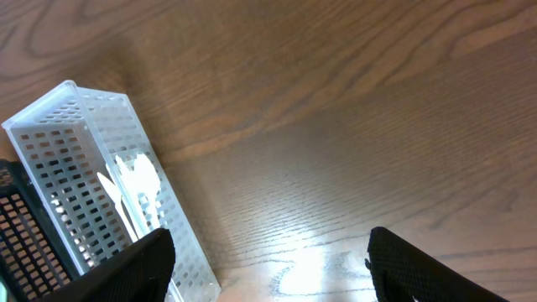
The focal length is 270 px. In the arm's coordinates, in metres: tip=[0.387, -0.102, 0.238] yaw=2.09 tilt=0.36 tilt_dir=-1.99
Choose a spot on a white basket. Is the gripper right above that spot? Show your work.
White basket: pixel (77, 129)
Going straight down, the gripper lands at: (310, 150)
Offset right in the picture ≈ -0.344 m
Offset up in the picture ≈ 0.019 m
Picture right, in the arm's axes = (cos(yaw), sin(yaw)) = (cos(2.09), sin(2.09)) = (-0.496, 0.868)
Picture up, in the arm's axes = (-sin(yaw), cos(yaw)) = (-0.868, -0.496)
Move = offset right × picture right + offset up × picture up = -0.344 × (-0.496, 0.868) + 0.019 × (-0.868, -0.496) = (0.154, -0.308) m
Target = tip + move = (0.387, -0.102) + (0.154, -0.308) = (0.541, -0.410) m
Length of the move = √(0.154² + (-0.308)²) = 0.344 m
Lined up (within 0.02 m)? 0.344 ≥ 0.02, so no
